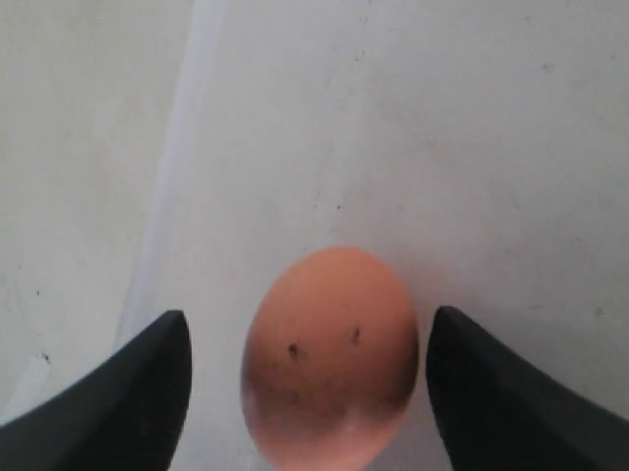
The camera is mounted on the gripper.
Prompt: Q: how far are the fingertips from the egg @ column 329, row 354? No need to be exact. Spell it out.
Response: Twenty-three millimetres.

